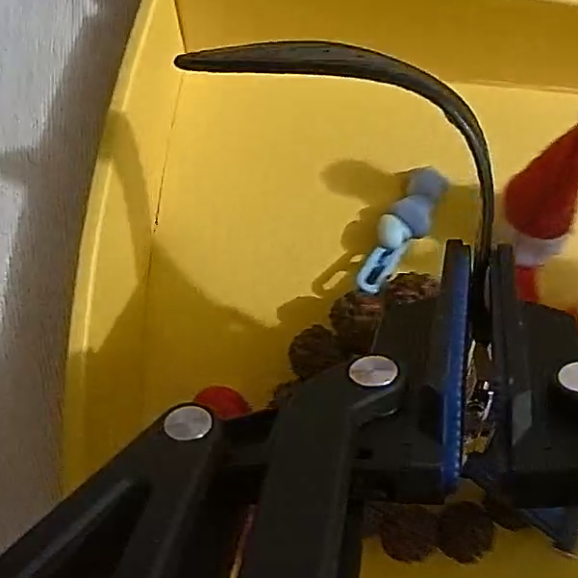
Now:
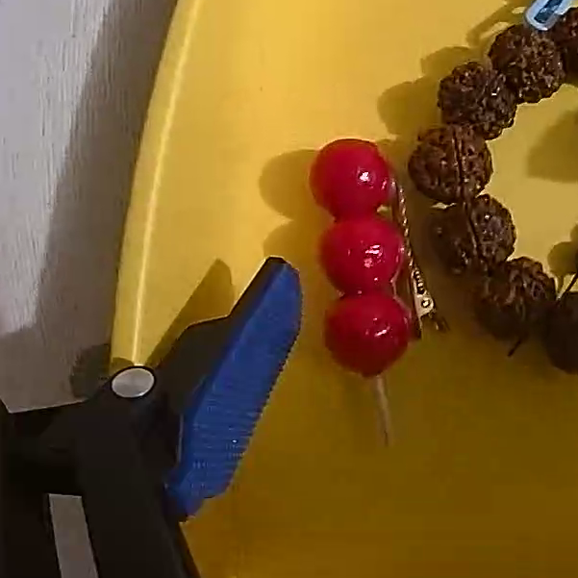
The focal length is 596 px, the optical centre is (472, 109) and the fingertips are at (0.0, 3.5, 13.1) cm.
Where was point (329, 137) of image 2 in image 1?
[201, 384]
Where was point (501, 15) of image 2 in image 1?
[341, 264]
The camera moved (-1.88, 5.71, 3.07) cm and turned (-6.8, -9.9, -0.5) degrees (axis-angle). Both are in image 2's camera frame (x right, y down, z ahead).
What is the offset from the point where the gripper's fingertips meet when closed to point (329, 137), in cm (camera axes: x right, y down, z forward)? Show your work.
Match in image 1: (201, 384)
Lens distortion: too large to triangulate
Estimated depth ≈ 15.4 cm
Right of the camera = (x - centre x) × depth / focal length = (329 - 472) × 15.4 / 596 = -3.7 cm
Down from the camera = (y - centre y) × depth / focal length = (137 - 109) × 15.4 / 596 = 0.7 cm
From the fingertips = (right, down, depth) - fingertips = (-3.7, 0.7, 15.4) - (0.0, 3.5, 13.1) = (-3.7, -2.8, 2.3) cm
Would closing now pinch that exact spot? no
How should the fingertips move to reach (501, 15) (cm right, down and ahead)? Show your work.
Match in image 1: (341, 264)
Lens distortion: small
With the camera's turn undone = (341, 264) rotated by (6.8, 9.9, 0.5) degrees = (447, 187)
Parallax in y = 187 - 15 = 172 px
Pixels from centre = 187 - 109 = 78 px
Depth = (focal length × move down - pixels from centre × move ahead) / parallax = (596 × 5.71 - 78 × 3.07) / 172 = (3403.16 - 239.46) / 172 = 3163.7 / 172 = 18.4 cm
Right of the camera = (x - centre x) × depth / focal length = (501 - 472) × 18.4 / 596 = 0.9 cm
Down from the camera = (y - centre y) × depth / focal length = (15 - 109) × 18.4 / 596 = -2.9 cm
From the fingertips = (right, down, depth) - fingertips = (0.9, -2.9, 18.4) - (0.0, 3.5, 13.1) = (0.9, -6.4, 5.3) cm
Would closing now pinch that exact spot? no
